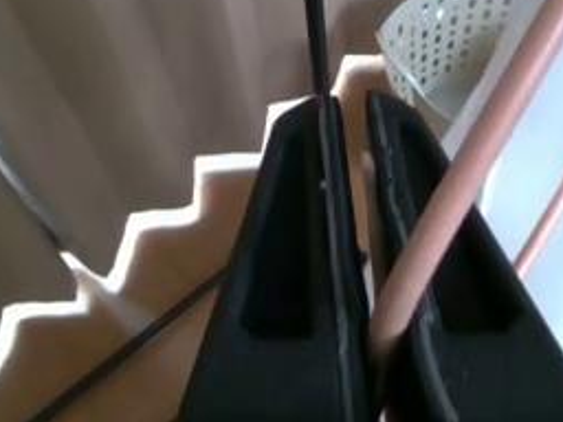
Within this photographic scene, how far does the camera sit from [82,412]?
4.152 feet

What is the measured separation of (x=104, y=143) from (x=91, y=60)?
208 millimetres

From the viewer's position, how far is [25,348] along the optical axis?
4.396 feet

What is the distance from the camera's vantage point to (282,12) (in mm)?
1259

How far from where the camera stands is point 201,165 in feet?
4.814

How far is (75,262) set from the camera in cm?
132.5

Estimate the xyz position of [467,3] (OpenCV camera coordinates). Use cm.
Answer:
(35.1, -39.4, 131.9)

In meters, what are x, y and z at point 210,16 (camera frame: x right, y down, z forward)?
(-0.111, -0.307, 1.106)

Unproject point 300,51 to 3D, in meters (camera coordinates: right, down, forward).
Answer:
(0.037, -0.313, 1.380)

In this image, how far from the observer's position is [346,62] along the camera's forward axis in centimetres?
152.2

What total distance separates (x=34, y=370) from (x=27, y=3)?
0.692 meters

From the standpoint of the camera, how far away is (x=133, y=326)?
4.390 ft

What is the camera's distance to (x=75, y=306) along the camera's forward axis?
1.371 metres

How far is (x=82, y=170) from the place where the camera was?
1189mm
